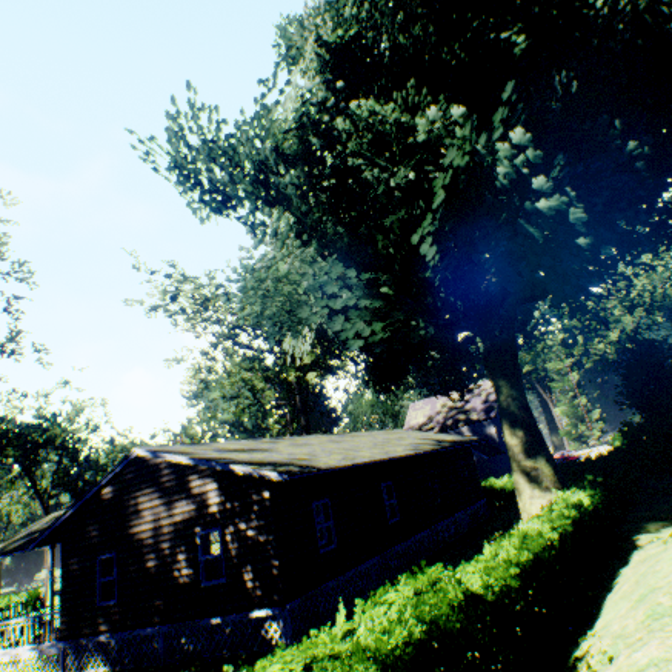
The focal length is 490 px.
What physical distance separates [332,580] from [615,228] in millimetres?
14843

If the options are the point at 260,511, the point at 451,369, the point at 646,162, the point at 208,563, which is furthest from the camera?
the point at 451,369

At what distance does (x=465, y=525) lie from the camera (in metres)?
28.1

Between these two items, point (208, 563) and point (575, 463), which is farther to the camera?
point (575, 463)

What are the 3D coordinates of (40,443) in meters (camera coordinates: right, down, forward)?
(-28.47, 10.13, 53.53)

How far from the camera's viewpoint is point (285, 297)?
21.9m

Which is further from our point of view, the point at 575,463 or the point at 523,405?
the point at 575,463

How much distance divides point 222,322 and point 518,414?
29992 mm

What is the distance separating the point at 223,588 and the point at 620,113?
22.0 meters

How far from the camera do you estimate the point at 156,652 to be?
17821mm

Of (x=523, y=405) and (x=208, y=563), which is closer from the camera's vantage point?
(x=523, y=405)

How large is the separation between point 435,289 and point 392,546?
36.9ft

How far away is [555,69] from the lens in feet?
52.6

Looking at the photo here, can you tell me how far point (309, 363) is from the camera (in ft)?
129

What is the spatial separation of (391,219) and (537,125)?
6466 millimetres

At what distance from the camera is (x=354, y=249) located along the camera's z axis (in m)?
17.1

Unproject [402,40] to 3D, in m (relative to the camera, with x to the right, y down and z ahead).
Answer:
(2.05, -9.15, 14.22)

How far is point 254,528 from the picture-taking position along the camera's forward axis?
16238 millimetres

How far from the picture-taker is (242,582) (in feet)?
53.2

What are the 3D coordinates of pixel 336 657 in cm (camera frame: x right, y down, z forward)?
(6, 387, 649)

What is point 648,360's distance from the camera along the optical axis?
98.1 feet

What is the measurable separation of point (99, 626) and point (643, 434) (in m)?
31.6

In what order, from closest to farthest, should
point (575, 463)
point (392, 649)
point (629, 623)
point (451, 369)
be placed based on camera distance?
point (392, 649)
point (629, 623)
point (451, 369)
point (575, 463)
